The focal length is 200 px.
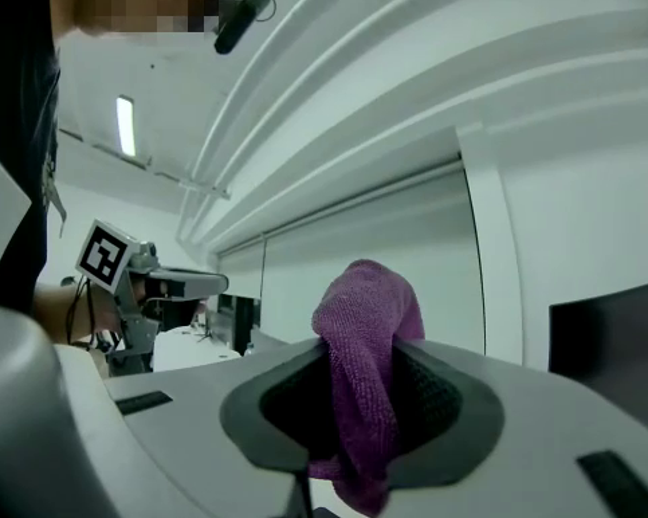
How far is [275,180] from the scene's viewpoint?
135.5 cm

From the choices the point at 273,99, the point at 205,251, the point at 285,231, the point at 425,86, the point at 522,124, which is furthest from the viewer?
the point at 205,251

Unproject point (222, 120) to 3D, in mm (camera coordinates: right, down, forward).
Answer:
(-526, -646, 833)

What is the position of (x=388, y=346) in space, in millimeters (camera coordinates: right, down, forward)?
(31, 45, 96)

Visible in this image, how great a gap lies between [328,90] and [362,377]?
131.3cm

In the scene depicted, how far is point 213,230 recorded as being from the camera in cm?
256.2

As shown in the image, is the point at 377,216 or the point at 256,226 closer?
the point at 377,216

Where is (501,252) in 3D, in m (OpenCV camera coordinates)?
(0.444, -0.003, 0.396)

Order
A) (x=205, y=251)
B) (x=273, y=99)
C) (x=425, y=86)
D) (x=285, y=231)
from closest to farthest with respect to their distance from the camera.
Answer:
1. (x=425, y=86)
2. (x=285, y=231)
3. (x=273, y=99)
4. (x=205, y=251)

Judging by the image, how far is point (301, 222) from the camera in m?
1.48

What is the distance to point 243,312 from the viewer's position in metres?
2.11

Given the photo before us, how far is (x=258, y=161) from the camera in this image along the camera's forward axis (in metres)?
1.54

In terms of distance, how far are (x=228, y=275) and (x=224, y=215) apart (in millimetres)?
915

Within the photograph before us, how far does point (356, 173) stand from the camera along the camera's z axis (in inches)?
34.80

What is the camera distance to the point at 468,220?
0.64m

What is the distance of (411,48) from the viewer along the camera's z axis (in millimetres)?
538

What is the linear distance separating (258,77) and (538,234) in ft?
3.50

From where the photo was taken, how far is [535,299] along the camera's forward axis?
0.34 meters

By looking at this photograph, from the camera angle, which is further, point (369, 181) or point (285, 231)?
point (285, 231)

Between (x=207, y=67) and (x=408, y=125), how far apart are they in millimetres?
2282

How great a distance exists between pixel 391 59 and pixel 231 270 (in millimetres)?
2694

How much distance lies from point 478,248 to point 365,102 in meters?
0.76

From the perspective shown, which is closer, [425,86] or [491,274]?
[491,274]
